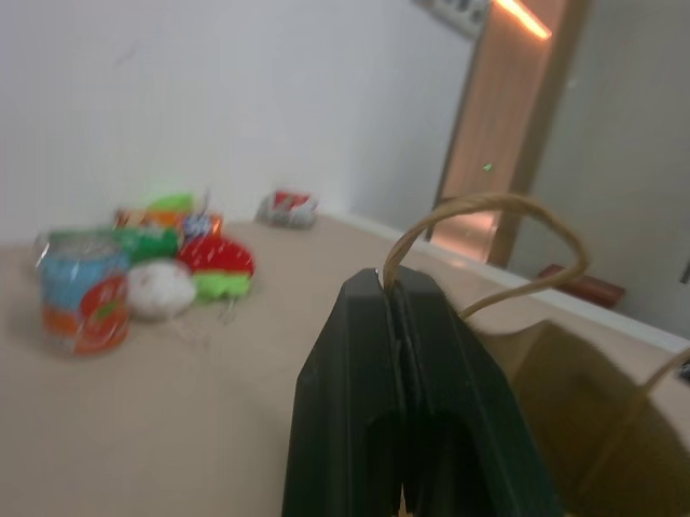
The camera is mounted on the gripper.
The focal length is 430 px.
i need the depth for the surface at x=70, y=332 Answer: 34.2 centimetres
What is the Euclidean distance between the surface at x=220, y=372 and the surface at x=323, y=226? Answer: 53.2 centimetres
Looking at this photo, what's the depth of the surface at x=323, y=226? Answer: 86.7 centimetres
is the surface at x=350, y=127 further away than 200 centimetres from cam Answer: No
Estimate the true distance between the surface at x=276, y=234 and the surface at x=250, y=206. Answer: 8.6 centimetres
